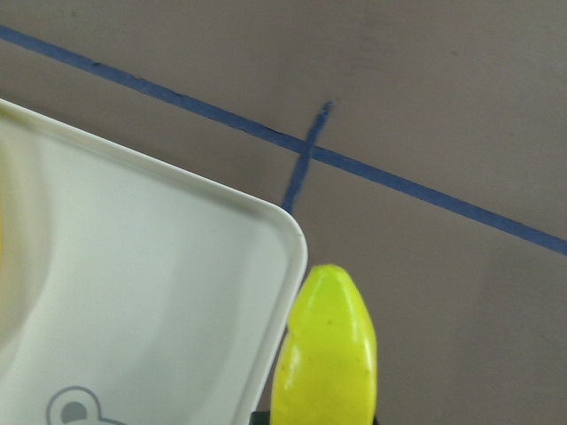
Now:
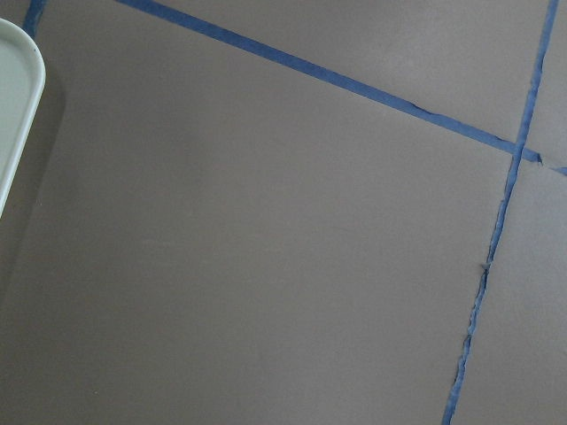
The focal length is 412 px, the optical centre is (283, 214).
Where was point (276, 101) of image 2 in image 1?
[531, 284]
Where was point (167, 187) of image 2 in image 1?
[411, 377]
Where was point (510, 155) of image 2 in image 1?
out of view
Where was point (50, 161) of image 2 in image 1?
hidden
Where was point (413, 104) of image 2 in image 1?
out of view
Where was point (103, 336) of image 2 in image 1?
out of view
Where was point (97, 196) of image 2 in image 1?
hidden
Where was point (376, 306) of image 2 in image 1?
out of view
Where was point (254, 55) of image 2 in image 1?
[507, 233]
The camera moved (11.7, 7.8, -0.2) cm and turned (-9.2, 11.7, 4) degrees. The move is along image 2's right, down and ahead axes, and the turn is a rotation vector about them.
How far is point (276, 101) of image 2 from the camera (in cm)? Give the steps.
Match in image 1: (531, 284)
Lens distortion: small
With the camera's turn undone = (531, 284) rotated by (9.2, -11.7, -4) degrees = (427, 201)
Shift in x = 427 − 276 = 151 px
Pixels from centre = 427 − 283 = 144 px
Depth = (focal length × move right − pixels from centre × move ahead) ÷ shift = (412 × 11.7 − 144 × (-0.2)) ÷ 151 = (4820.4 − (-28.8)) ÷ 151 = 4849.2 ÷ 151 = 32.1 cm
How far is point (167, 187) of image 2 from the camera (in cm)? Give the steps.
Match in image 1: (411, 377)
Lens distortion: small
With the camera's turn undone = (411, 377) rotated by (9.2, -11.7, -4) degrees = (327, 294)
Shift in x = 327 − 167 = 160 px
Pixels from centre = 327 − 283 = 44 px
Depth = (focal length × move right − pixels from centre × move ahead) ÷ shift = (412 × 11.7 − 44 × (-0.2)) ÷ 160 = (4820.4 − (-8.8)) ÷ 160 = 4829.2 ÷ 160 = 30.2 cm
